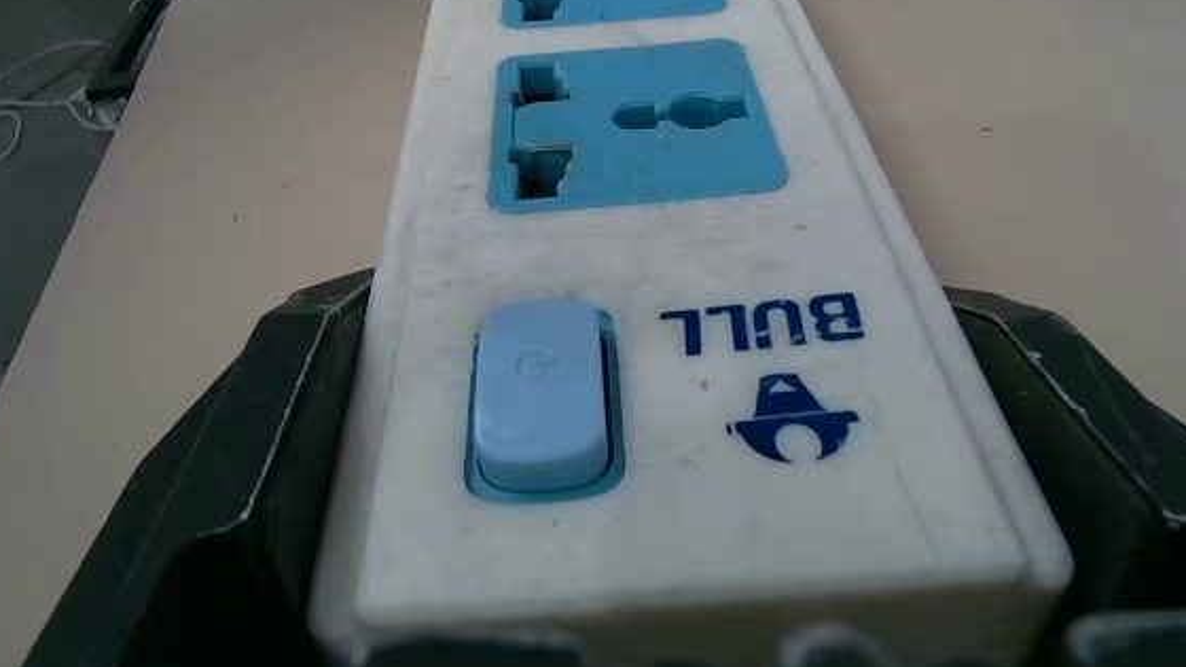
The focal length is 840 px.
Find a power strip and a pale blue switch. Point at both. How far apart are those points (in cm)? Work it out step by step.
Power strip: pixel (674, 413), depth ≈ 6.8 cm
Pale blue switch: pixel (541, 418), depth ≈ 6.5 cm
Difference in the image plane ≈ 1.1 cm
Depth difference = 6.8 - 6.5 = 0.3 cm
Total distance = sqrt(difference in the image plane^2 + depth difference^2) = sqrt(1.1^2 + 0.3^2) = 1.1 cm
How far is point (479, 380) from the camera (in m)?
0.07
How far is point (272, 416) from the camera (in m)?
0.07
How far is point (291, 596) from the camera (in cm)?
6.0
